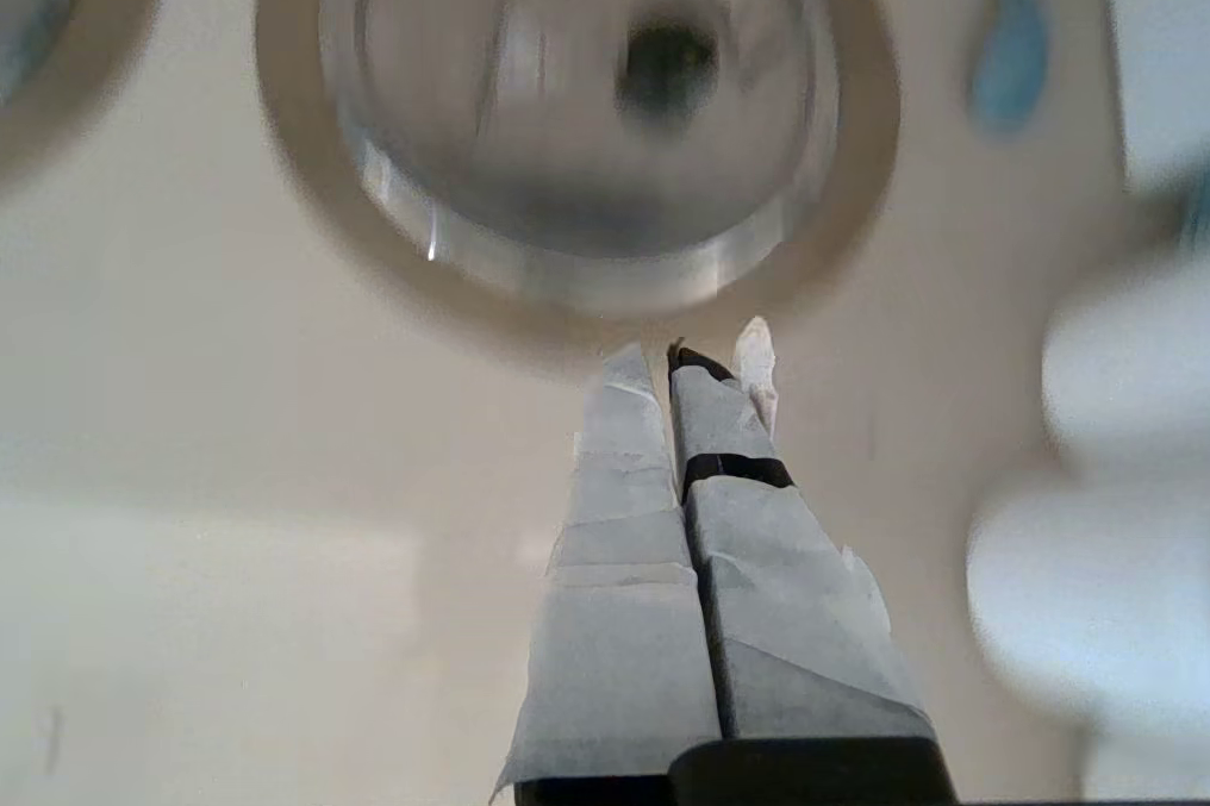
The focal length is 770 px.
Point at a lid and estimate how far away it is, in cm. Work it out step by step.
Location: (579, 177)
Opposite edges: (348, 146), (835, 146)
Apparent size = 835 - 348 = 487 px
Actual size ≈ 23.6 cm
Distance from the camera = focal length · actual size / apparent size = 770 · 23.6 / 487 = 37.3 cm
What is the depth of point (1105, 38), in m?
0.422
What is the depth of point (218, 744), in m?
0.295
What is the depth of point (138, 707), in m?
0.292
